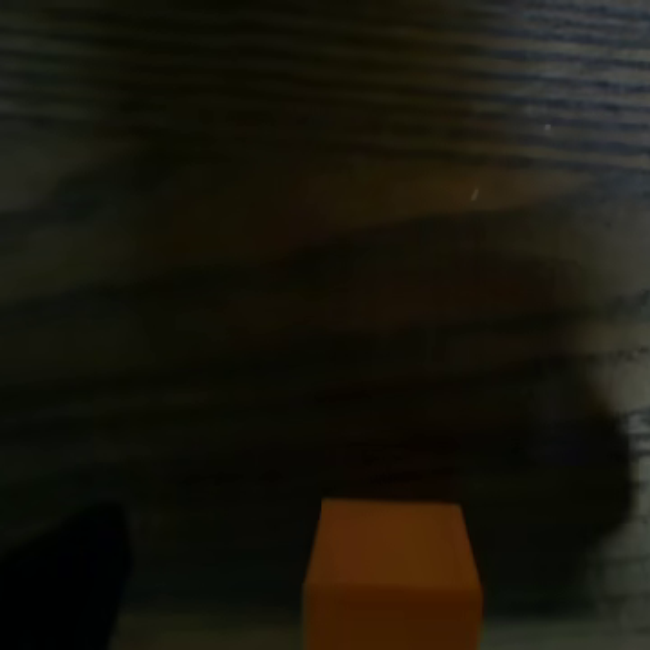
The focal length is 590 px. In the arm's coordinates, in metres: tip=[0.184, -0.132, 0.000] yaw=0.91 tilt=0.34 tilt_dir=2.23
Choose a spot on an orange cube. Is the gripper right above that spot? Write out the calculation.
Orange cube: at (392, 569)
Where the gripper would land: (396, 542)
Error right in the picture ≈ -0.001 m
Error up in the picture ≈ 0.002 m
Picture right, in the arm's axes = (cos(yaw), sin(yaw)) = (cos(0.91), sin(0.91)) = (0.614, 0.790)
Picture up, in the arm's axes = (-sin(yaw), cos(yaw)) = (-0.790, 0.614)
Move = error right × picture right + error up × picture up = -0.001 × (0.614, 0.790) + 0.002 × (-0.790, 0.614) = (-0.002, 0.000) m
Goal = tip + move = (0.184, -0.132) + (-0.002, 0.000) = (0.182, -0.132) m
Length of the move = √((-0.002)² + 0.000²) = 0.002 m
Lined up (within 0.02 m)? 0.002 < 0.02, so yes
